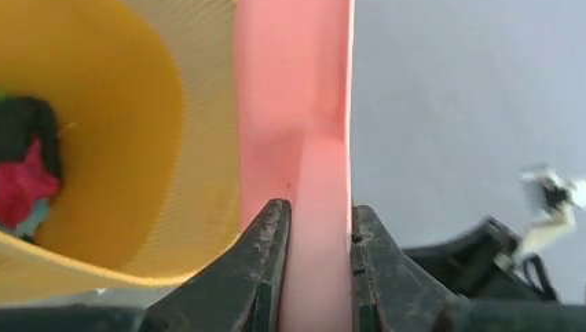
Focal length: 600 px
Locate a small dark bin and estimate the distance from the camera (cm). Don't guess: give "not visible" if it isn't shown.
not visible
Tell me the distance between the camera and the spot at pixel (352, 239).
11.1 cm
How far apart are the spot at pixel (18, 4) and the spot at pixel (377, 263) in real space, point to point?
44.0 cm
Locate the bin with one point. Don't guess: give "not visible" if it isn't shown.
(142, 37)
